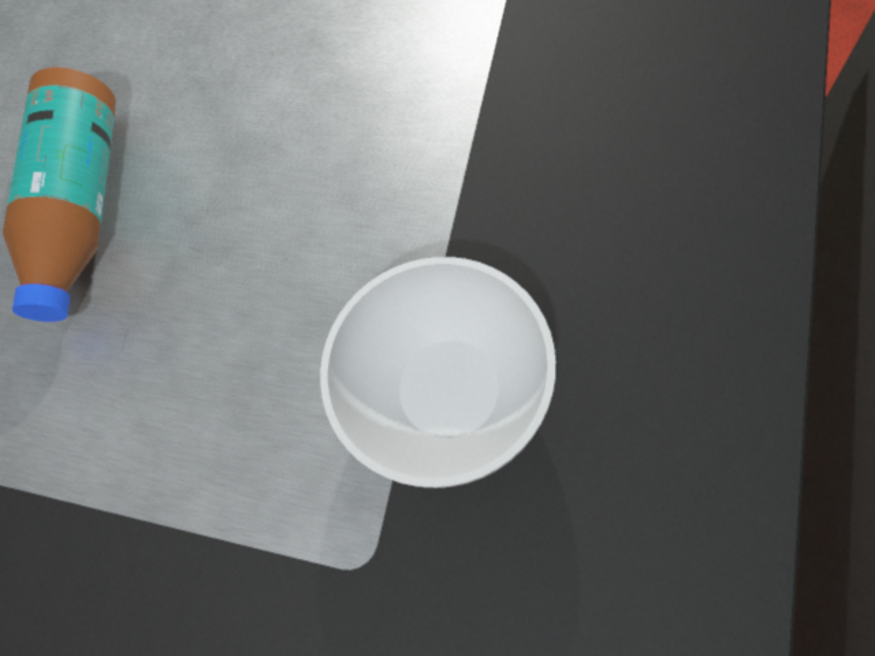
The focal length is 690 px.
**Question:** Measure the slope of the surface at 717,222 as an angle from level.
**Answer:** 0°

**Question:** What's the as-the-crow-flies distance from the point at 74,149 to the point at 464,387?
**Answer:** 0.30 metres

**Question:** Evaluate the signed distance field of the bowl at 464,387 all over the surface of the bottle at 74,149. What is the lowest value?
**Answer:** 0.19 metres

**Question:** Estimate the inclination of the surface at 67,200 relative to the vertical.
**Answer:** 38°

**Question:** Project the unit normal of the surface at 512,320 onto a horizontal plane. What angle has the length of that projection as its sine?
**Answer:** 59°

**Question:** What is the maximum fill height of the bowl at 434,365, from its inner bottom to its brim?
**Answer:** 0.05 metres

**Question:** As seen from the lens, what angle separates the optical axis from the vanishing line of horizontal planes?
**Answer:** 68°

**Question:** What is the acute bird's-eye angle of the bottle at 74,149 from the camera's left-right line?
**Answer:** 87°

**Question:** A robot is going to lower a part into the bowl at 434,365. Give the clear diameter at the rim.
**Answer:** 0.11 metres

